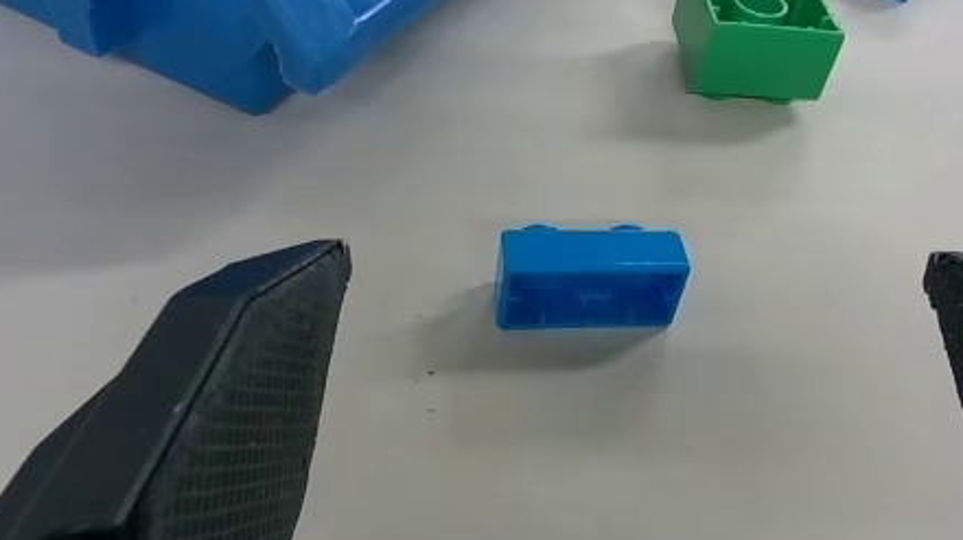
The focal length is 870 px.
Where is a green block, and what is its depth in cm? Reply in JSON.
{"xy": [758, 31], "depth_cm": 19.7}
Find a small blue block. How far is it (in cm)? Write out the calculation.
Pixel: (563, 278)
Edges: (497, 277), (688, 277)
Size in the image = 688 - 497 = 191 px
True size ~ 3.2 cm
Distance = focal length * true size / size in the image = 870 * 3.2 / 191 = 14.6 cm
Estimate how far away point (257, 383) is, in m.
0.075
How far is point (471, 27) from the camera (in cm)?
22.0
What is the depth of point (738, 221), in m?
0.182
